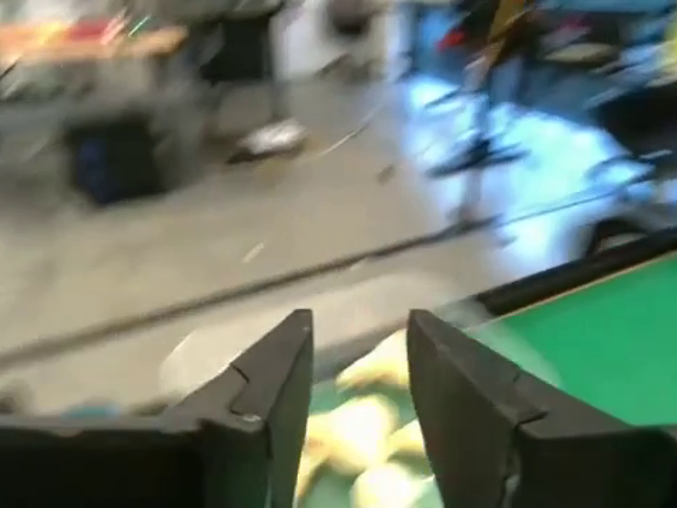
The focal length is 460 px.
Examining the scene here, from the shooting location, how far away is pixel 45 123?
264.8 centimetres

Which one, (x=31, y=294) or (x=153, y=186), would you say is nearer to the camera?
(x=31, y=294)

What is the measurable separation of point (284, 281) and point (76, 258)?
3.163 feet

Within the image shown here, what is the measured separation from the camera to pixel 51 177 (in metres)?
2.72

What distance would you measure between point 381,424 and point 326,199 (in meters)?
2.21

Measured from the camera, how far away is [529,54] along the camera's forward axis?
85.35 inches

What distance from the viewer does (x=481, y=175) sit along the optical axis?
270.2 cm

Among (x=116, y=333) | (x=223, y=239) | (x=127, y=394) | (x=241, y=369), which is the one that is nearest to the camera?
(x=241, y=369)

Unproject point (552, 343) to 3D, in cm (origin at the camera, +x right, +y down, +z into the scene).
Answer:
(18.9, 8.0, 41.5)

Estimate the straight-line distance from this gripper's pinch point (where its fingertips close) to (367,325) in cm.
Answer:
24.7

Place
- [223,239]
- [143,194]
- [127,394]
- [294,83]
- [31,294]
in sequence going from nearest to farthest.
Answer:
[127,394]
[31,294]
[223,239]
[143,194]
[294,83]

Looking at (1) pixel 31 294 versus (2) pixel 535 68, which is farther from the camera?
(2) pixel 535 68

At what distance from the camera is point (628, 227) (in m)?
0.55

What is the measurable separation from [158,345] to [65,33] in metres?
1.51

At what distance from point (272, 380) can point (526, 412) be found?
3.8cm

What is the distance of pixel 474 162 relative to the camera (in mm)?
2816

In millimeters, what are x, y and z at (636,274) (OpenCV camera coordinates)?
(325, 23, 514)

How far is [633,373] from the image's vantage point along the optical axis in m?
0.39

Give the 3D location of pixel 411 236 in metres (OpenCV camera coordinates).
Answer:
(0.330, -0.081, 2.129)

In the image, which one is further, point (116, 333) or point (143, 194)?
point (143, 194)

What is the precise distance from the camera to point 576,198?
242.7 cm

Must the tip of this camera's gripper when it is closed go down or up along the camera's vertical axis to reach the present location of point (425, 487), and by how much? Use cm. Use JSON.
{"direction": "down", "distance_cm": 11.4}

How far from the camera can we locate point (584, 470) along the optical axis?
1.79 inches

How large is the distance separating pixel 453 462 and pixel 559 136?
11.236 feet

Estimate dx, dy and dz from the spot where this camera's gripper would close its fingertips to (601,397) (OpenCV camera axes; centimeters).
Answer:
(20.0, 9.1, 25.4)

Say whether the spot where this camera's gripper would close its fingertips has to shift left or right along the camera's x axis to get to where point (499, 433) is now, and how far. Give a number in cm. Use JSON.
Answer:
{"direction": "right", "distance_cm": 1.8}

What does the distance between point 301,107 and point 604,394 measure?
3551 mm
